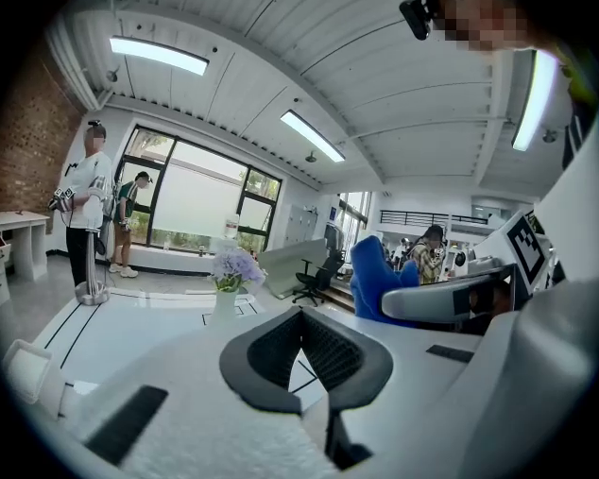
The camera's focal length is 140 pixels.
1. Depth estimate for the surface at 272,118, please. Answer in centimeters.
188.6 cm
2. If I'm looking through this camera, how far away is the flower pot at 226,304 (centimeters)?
34.0 cm
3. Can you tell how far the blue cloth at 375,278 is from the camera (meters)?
0.120 m
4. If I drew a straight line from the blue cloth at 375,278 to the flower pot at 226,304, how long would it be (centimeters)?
37.2 cm
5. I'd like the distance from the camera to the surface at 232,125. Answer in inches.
82.4 in
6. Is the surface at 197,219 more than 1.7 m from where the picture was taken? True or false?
true
